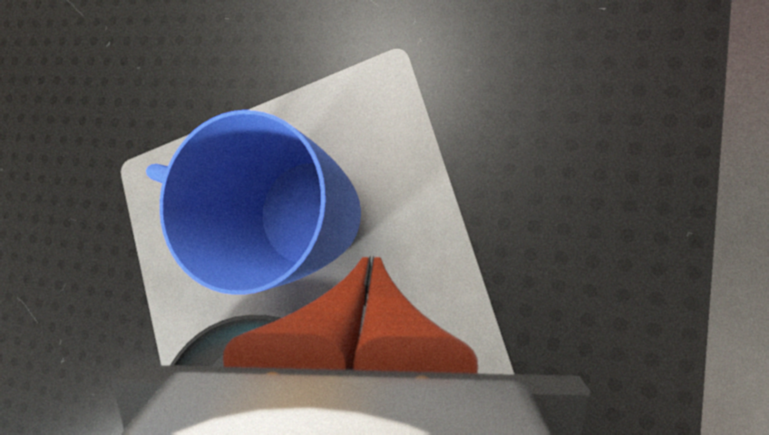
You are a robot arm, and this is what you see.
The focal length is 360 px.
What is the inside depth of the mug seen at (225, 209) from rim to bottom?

86 mm

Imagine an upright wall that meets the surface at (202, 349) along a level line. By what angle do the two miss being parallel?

56 deg

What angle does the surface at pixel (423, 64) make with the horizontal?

0 deg

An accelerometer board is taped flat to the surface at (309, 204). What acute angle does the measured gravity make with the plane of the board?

90 deg

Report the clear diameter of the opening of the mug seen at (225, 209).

90 mm

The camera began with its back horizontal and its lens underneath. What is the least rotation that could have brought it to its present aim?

13 deg

